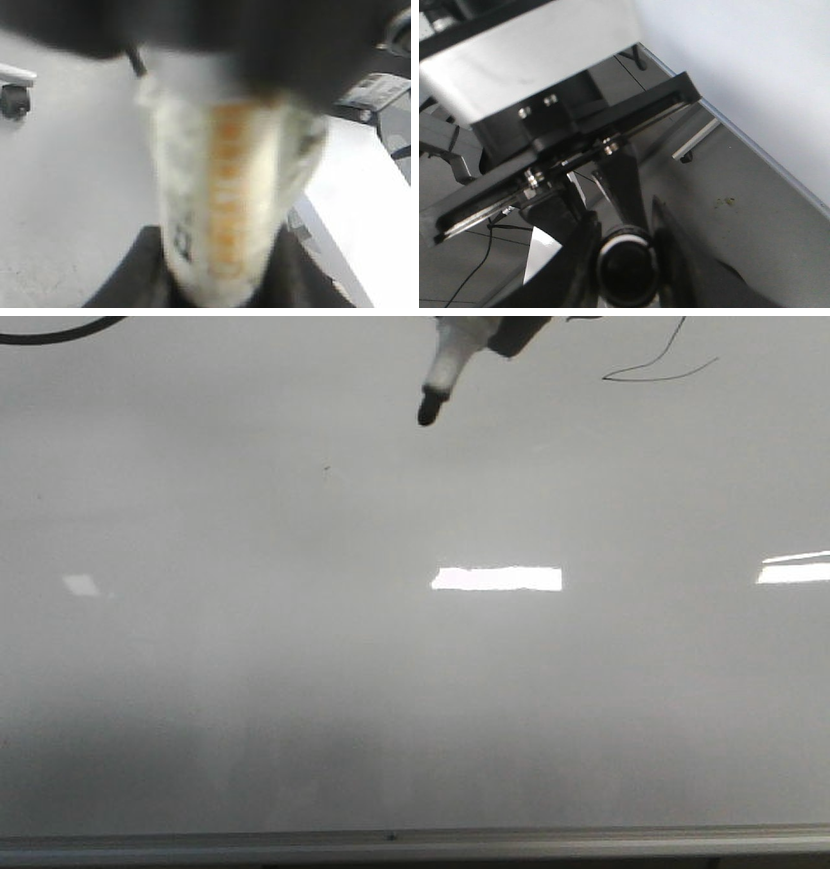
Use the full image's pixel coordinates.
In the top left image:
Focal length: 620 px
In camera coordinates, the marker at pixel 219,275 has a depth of 4.0in.
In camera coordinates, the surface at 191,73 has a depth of 3.1in.
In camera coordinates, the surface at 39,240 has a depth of 45.1in.
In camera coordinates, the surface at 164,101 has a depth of 3.4in.
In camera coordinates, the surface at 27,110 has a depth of 47.4in.
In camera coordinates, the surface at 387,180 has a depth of 20.6in.
